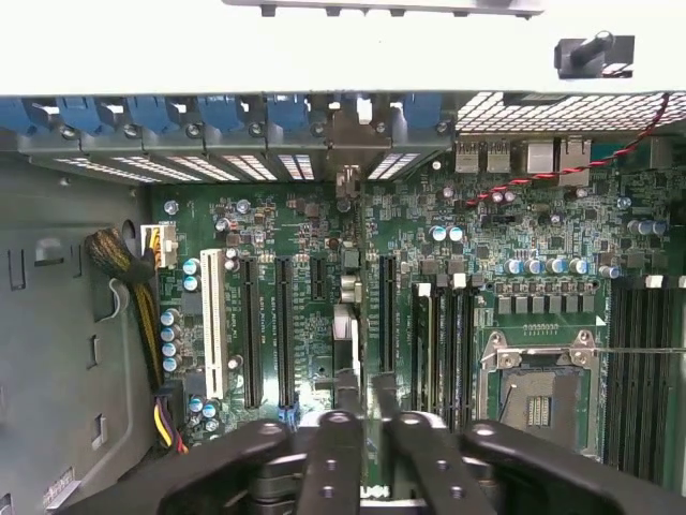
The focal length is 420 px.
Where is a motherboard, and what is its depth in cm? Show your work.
Pixel: (496, 305)
Edges: (163, 324), (666, 315)
Apparent size = √((666 - 163)² + (324 - 315)²) = 503 px
Actual size ≈ 30.6 cm
Depth = focal length · actual size / apparent size = 420 · 30.6 / 503 = 25.6 cm
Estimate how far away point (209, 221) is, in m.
0.247
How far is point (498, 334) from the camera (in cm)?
25.7
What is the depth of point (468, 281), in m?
0.240
